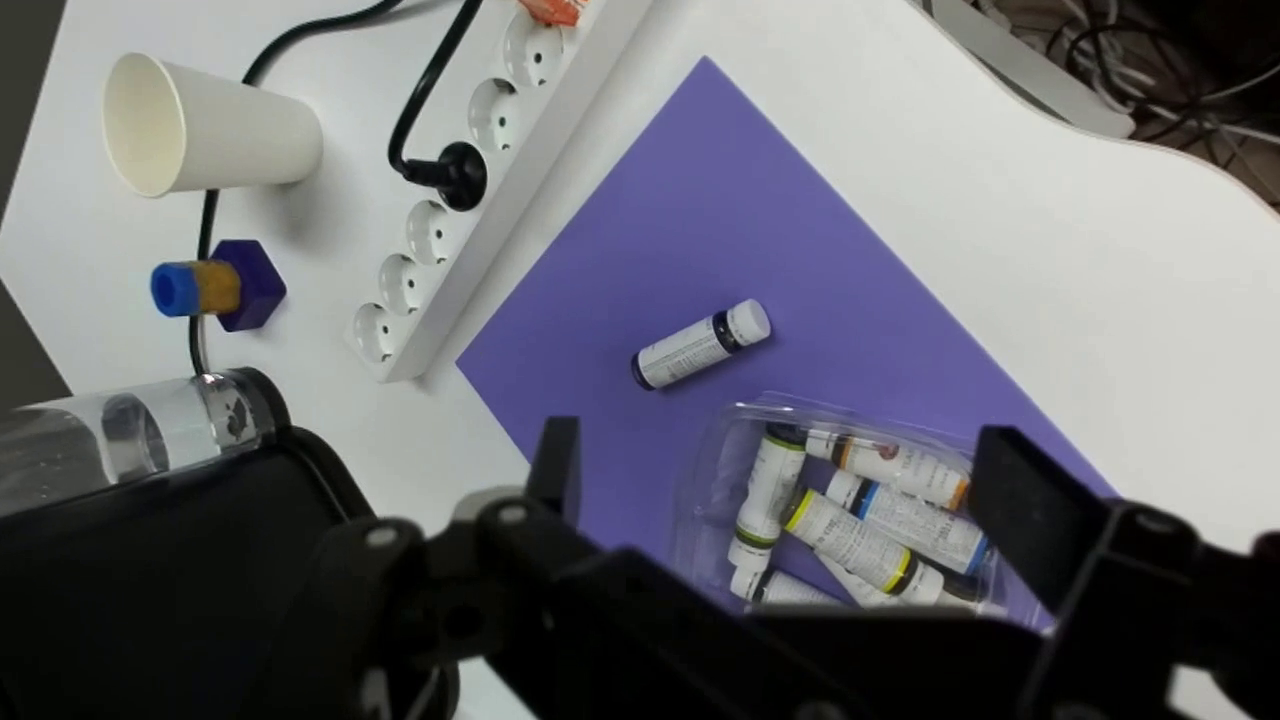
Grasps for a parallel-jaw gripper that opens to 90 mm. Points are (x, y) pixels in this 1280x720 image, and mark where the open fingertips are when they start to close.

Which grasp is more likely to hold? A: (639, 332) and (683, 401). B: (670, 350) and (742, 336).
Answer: A

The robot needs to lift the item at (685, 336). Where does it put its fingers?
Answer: [[688, 307], [722, 380]]

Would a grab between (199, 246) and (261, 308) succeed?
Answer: No

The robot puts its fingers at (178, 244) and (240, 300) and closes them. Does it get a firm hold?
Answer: Yes

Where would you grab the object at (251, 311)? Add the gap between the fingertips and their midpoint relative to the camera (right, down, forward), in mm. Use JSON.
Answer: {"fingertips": [[199, 247], [213, 326]], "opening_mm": 61, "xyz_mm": [-337, -59, 566]}

